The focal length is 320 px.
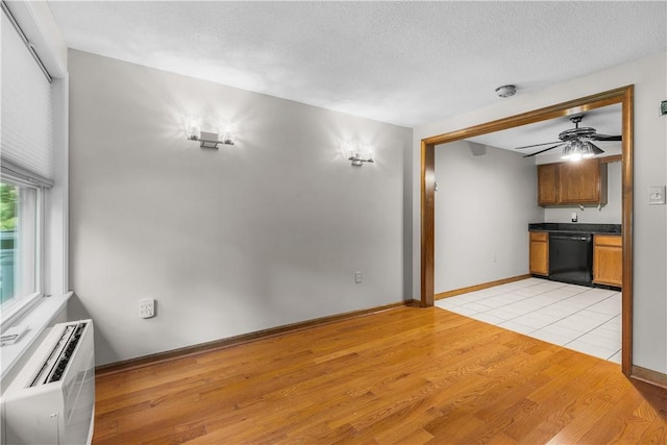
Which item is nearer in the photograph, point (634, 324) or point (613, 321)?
point (634, 324)

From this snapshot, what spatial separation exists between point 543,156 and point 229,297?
6129mm

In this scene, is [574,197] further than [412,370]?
Yes

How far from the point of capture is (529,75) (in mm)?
2680

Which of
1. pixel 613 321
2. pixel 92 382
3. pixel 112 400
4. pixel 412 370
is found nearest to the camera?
pixel 92 382

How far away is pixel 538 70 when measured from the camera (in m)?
2.59

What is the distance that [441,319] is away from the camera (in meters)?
3.67

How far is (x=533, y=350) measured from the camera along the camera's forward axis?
2830mm

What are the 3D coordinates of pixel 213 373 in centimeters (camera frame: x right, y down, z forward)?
(-91, 115, 243)

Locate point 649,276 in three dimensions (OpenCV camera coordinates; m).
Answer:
(2.30, 0.39, 2.32)

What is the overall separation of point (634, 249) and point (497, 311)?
1860 millimetres

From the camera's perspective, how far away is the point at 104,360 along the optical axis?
7.93 ft

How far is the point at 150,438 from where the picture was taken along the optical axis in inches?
68.3

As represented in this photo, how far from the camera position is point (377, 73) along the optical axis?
2.67 metres

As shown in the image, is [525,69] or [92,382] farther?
[525,69]

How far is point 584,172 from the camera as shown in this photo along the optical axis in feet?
18.1

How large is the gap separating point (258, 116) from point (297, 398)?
7.94 ft

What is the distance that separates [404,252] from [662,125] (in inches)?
103

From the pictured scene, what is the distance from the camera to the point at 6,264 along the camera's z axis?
1.78m

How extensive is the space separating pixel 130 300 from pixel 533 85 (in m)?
3.86

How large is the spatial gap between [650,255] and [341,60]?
268 cm

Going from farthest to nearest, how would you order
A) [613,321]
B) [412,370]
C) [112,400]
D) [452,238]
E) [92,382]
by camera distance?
[452,238] > [613,321] > [412,370] > [112,400] > [92,382]

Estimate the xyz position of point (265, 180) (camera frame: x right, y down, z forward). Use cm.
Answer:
(-66, -40, 310)
